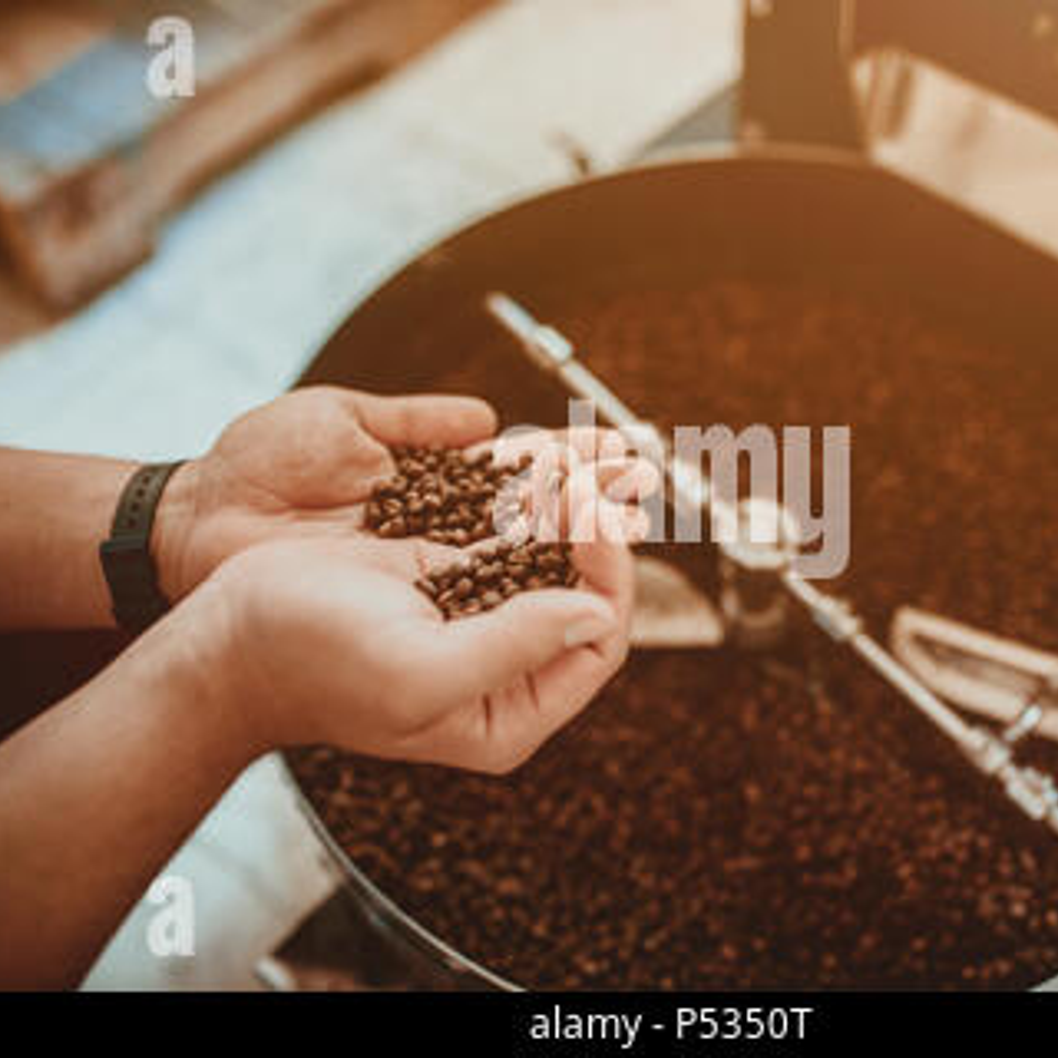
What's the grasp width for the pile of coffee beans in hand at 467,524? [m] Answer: 0.100 metres.
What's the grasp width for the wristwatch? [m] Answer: 0.022 metres.
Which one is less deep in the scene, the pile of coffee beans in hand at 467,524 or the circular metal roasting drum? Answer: The pile of coffee beans in hand.
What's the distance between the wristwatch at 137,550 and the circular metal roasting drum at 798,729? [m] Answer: 0.332 metres.
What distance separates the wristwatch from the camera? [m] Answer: 0.582 metres.
